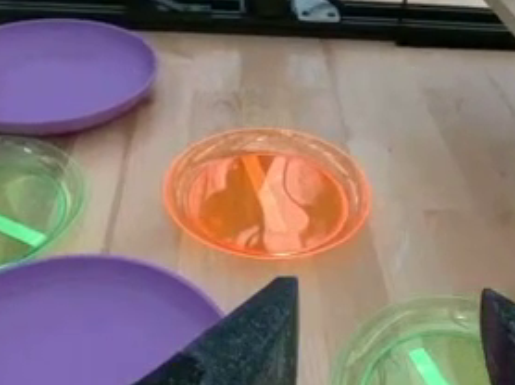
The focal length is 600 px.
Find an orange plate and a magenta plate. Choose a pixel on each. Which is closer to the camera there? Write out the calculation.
Orange plate: at (265, 186), depth ≈ 47.2 cm
Magenta plate: at (37, 78), depth ≈ 55.3 cm
Comparison: 47.2 < 55.3
Closer: orange plate
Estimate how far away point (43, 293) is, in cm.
35.2
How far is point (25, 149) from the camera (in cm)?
47.4
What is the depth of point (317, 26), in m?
0.683
